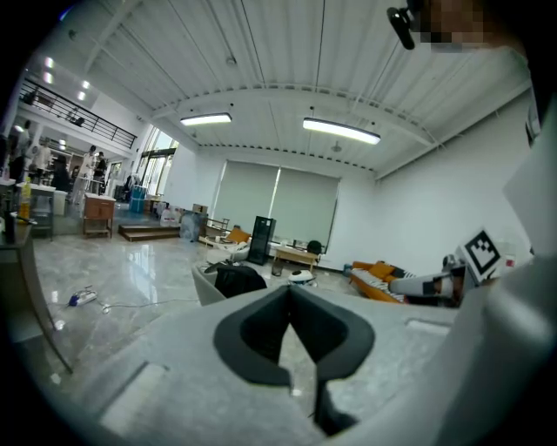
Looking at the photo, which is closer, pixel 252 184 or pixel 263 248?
pixel 263 248

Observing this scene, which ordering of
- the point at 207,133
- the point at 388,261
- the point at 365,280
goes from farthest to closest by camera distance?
the point at 207,133 > the point at 388,261 > the point at 365,280

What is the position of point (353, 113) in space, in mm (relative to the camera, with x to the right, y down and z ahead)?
(937, -1486, 1390)

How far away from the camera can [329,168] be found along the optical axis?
10.929ft

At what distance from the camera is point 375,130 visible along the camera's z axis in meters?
1.74

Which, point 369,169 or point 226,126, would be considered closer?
point 226,126

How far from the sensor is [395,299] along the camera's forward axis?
1278 millimetres

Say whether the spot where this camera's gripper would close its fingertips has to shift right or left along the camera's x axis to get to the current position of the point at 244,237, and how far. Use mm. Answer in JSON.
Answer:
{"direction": "left", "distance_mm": 1052}

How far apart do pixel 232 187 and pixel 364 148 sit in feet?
11.69

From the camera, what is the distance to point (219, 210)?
3709 mm

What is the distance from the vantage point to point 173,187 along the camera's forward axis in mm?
3683

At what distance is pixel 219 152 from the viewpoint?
3.58 metres

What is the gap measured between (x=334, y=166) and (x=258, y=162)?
2107mm

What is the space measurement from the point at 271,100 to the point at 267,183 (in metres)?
2.21

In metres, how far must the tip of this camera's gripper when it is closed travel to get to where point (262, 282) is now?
0.56

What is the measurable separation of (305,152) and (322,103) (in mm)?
1837

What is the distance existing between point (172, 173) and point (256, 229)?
4002 millimetres

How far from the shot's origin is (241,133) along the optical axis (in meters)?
2.77

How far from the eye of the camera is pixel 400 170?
2274mm

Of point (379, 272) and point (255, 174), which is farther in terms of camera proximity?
point (255, 174)

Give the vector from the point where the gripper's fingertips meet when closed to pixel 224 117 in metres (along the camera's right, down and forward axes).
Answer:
(-1.024, -1.801, 1.639)

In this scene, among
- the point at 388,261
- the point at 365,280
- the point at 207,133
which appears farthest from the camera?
the point at 207,133

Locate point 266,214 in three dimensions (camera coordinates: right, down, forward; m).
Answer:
(-0.523, -0.185, 3.615)

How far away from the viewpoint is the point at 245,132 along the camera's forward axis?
2721 millimetres

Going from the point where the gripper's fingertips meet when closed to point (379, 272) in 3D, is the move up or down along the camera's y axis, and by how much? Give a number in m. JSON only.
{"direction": "down", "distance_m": 0.925}

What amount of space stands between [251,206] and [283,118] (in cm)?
234.4

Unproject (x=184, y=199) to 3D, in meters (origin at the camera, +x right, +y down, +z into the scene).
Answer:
(-3.268, -0.726, 3.635)
